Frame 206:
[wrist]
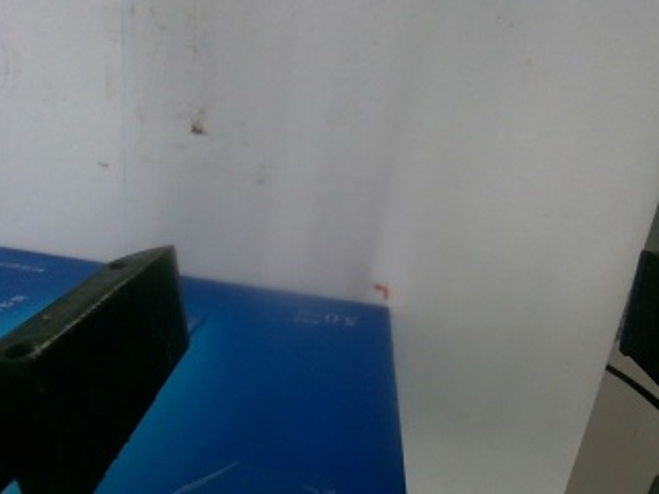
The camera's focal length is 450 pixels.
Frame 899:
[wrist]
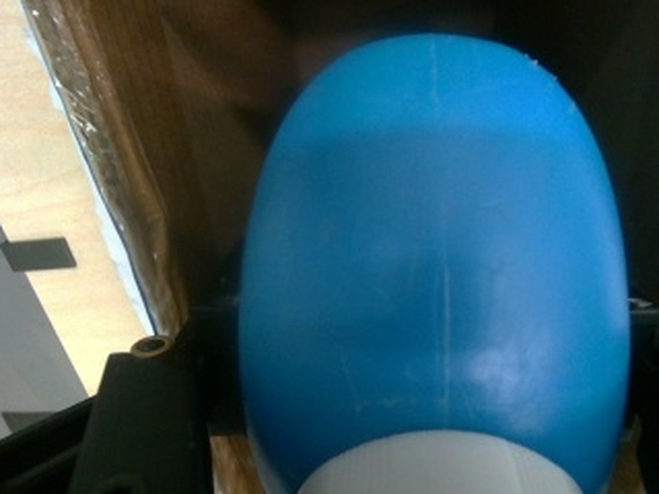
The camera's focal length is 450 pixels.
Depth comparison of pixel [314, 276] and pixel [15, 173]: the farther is pixel [15, 173].
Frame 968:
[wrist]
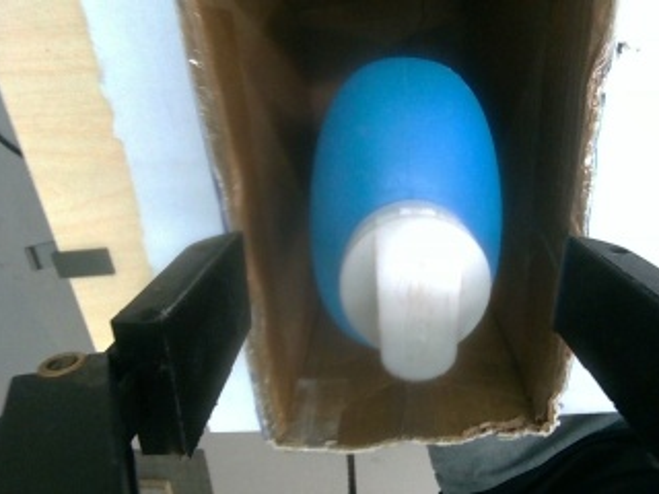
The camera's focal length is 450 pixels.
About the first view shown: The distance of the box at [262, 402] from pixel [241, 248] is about 5 inches.
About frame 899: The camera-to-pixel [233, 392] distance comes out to 3 inches.
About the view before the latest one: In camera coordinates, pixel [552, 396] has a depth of 2 inches.
